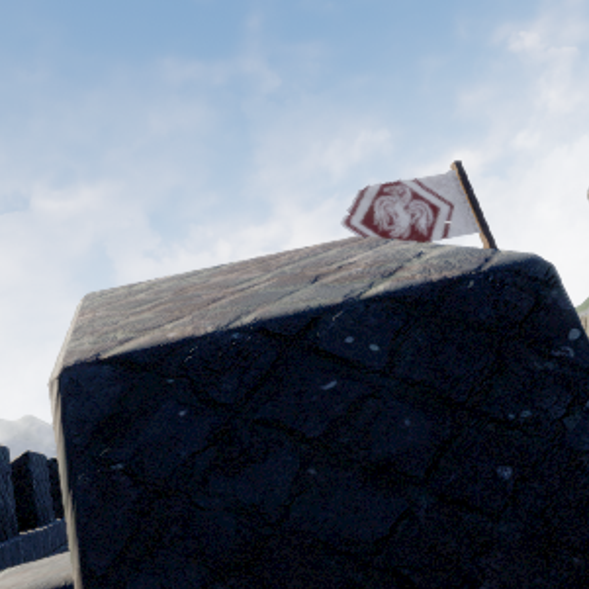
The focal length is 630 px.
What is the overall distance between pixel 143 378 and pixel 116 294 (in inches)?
43.0

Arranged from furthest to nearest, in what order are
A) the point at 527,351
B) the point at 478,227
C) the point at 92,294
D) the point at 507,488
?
1. the point at 478,227
2. the point at 92,294
3. the point at 527,351
4. the point at 507,488

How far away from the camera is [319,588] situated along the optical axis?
4.73 ft

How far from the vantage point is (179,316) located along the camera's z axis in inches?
71.1

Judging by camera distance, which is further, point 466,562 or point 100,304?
point 100,304

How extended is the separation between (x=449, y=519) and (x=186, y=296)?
1047 millimetres

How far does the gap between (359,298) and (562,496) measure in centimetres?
64

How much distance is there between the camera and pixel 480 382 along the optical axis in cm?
164

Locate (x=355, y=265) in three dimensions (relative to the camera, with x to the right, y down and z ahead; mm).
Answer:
(194, -108, 2160)

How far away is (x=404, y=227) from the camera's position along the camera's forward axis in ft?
42.4

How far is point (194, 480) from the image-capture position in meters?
1.45

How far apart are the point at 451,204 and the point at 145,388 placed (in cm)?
1260

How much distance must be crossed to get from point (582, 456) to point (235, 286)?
3.59 ft

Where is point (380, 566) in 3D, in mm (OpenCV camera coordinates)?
(174, 576, 1480)

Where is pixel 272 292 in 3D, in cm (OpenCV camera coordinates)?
(-7, -1, 192)

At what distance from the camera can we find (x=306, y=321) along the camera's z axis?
1.59 meters

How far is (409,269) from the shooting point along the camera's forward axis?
191cm

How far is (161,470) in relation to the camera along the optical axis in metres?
1.44

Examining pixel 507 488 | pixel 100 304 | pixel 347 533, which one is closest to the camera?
pixel 347 533

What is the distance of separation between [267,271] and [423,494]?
108 centimetres

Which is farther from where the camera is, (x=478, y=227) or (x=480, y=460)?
(x=478, y=227)

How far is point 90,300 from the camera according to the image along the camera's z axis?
2.45 meters

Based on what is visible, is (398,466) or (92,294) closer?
(398,466)
